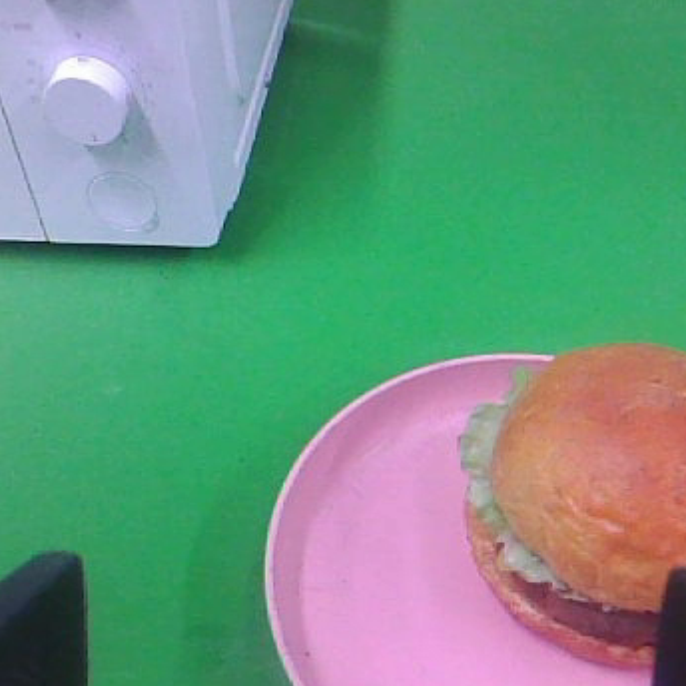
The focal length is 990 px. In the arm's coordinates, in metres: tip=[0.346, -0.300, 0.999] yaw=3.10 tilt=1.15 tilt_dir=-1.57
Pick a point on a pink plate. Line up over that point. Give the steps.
Pink plate: at (381, 609)
Where the gripper would land: below the picture
Gap right in the picture: about -0.013 m
Gap up in the picture: about 0.143 m
Picture right, in the arm's axes = (cos(yaw), sin(yaw)) = (cos(3.10), sin(3.10)) = (-0.999, 0.042)
Picture up, in the arm's axes = (-sin(yaw), cos(yaw)) = (-0.042, -0.999)
Move = gap right * picture right + gap up * picture up = -0.013 * (-0.999, 0.042) + 0.143 * (-0.042, -0.999) = (0.007, -0.143) m
Goal = tip + move = (0.346, -0.300) + (0.007, -0.143) = (0.353, -0.443) m
Distance to move = sqrt(0.007^2 + (-0.143)^2) = 0.143 m
Lined up before moving (within 0.02 m)? 0.143 >= 0.02, so no
